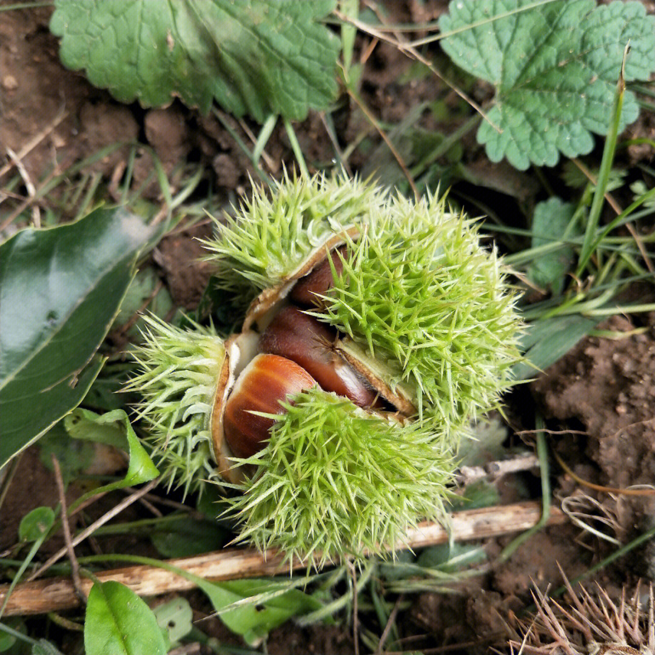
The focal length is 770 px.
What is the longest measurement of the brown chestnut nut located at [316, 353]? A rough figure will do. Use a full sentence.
The longest visible dimension of the brown chestnut nut located at [316, 353] is 1 inch.
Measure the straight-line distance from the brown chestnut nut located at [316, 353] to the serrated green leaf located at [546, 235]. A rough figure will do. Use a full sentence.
In the real scene, the brown chestnut nut located at [316, 353] and the serrated green leaf located at [546, 235] are separated by 3 inches, point to point.
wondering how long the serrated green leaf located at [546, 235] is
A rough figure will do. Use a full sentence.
At its longest, the serrated green leaf located at [546, 235] measures roughly 1 inch.
